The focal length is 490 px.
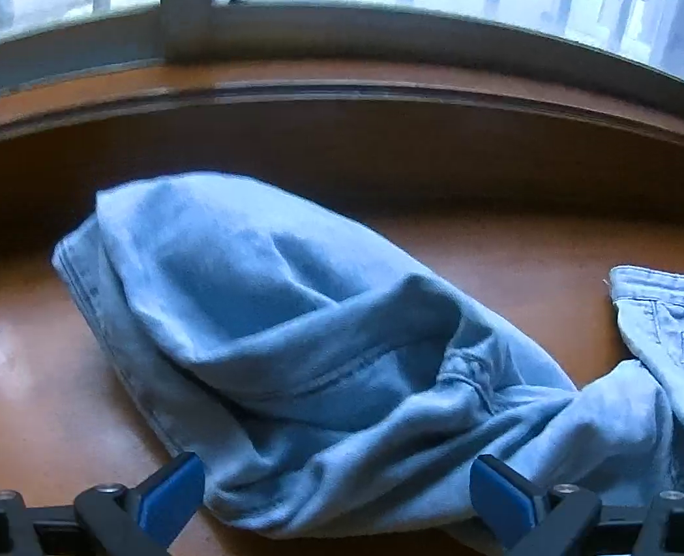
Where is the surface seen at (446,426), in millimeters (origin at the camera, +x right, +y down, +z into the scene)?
(33, 45, 143)

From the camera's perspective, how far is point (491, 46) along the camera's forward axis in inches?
15.82

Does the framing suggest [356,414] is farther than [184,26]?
No

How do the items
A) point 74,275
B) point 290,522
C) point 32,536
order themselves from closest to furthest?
point 32,536
point 290,522
point 74,275

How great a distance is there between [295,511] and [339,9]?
370 mm

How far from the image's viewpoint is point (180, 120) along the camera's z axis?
0.286m

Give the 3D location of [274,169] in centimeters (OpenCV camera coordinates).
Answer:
(-4.6, -7.5, 32.6)

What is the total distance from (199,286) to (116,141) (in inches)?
6.57

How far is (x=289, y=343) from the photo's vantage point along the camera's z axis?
156 mm

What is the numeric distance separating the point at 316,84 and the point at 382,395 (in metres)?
0.227

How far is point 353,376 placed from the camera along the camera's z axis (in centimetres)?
16.5

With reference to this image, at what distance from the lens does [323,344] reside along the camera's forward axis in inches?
6.30

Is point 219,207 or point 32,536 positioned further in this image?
point 219,207

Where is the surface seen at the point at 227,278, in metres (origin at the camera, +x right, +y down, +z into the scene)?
(-0.042, 0.000, 0.177)

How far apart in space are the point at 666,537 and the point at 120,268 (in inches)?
7.50

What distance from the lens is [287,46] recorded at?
1.200 feet

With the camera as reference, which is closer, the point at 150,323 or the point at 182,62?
the point at 150,323

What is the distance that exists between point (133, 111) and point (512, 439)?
278 mm

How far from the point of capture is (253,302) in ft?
0.575

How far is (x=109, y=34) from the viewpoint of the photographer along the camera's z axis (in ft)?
1.088

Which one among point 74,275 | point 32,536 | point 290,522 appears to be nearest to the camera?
point 32,536

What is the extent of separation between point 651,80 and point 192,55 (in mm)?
480

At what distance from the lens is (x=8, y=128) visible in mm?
256
